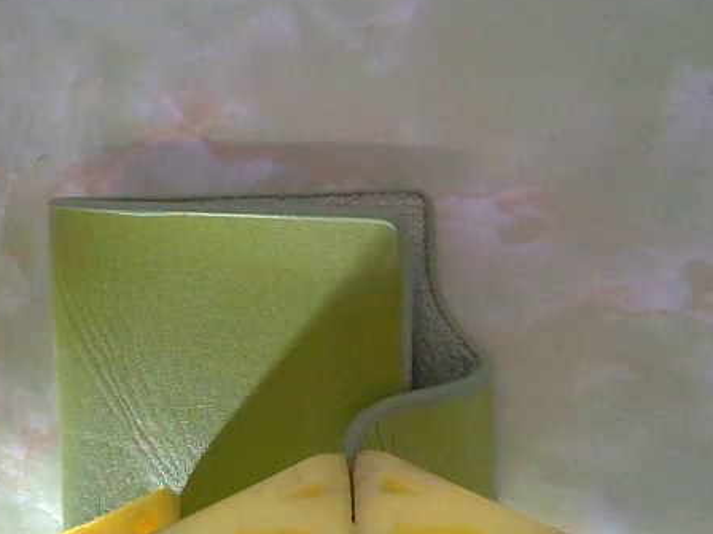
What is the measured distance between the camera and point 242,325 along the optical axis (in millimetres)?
107

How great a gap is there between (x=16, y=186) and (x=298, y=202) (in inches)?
2.97

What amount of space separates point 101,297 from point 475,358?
71 mm

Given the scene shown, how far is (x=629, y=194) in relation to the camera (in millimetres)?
97

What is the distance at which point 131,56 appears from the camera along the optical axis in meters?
0.127

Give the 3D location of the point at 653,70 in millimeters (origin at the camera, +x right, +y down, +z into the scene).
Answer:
(45, -30, 93)

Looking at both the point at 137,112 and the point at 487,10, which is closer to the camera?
the point at 487,10

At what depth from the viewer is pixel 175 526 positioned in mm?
71

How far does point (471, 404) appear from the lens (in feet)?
0.348

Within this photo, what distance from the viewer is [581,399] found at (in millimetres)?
103

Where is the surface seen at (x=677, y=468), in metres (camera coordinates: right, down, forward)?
(0.050, 0.032, 0.099)

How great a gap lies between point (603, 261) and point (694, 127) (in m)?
0.024

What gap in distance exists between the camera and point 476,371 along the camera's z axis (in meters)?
0.107

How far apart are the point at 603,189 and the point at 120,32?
0.101 m

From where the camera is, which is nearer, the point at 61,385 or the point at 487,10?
the point at 487,10

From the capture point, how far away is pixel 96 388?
12.2cm

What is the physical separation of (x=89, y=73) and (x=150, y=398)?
0.071 metres

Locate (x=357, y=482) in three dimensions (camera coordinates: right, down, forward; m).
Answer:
(0.000, 0.028, 0.082)

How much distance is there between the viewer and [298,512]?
0.074 m

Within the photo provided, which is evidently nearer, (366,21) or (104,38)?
(366,21)

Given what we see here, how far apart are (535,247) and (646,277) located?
0.057ft
